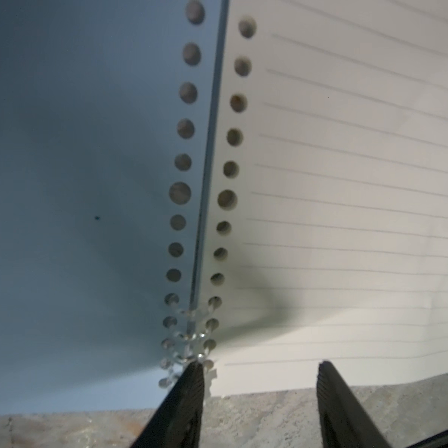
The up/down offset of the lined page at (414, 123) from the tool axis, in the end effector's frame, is 7.8 centimeters up.
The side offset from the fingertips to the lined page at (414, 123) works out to 6.0 centimeters right.
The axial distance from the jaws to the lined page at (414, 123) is 4.2 centimeters.
